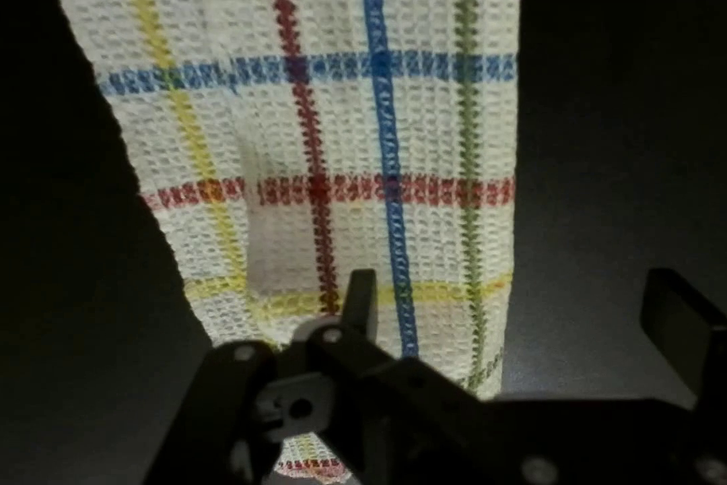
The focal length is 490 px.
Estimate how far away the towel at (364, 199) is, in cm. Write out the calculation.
True size: about 14.0 cm
Opposite edges: (144, 199), (514, 199)
Size in the image = 514 - 144 = 370 px
Depth = focal length * true size / size in the image = 490 * 14.0 / 370 = 18.5 cm
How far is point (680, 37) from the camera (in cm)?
16.9
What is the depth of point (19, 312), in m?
0.219
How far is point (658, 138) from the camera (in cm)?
18.7
